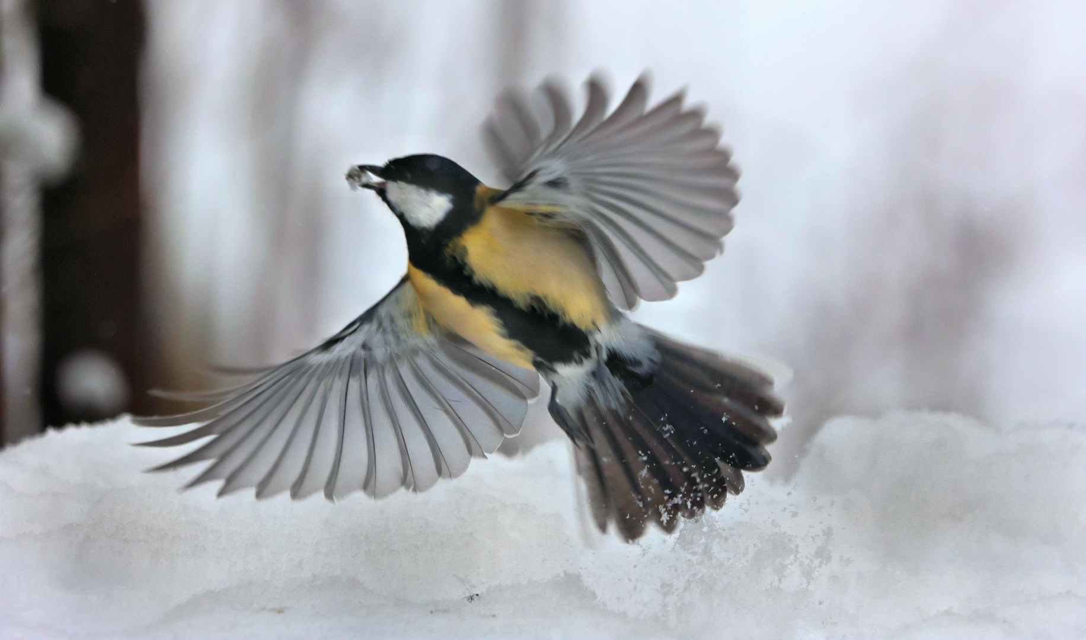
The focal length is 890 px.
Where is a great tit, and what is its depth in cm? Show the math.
Position in the image: (519, 325)
Edge pixels: (159, 467), (728, 229)
Apparent size = sqrt((728 - 159)^2 + (467 - 229)^2) = 617 px
True size ≈ 18.0 cm
Depth = focal length * true size / apparent size = 890 * 18.0 / 617 = 26.0 cm
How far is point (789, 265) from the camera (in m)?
0.308
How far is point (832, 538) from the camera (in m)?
0.272
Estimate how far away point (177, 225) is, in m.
0.325
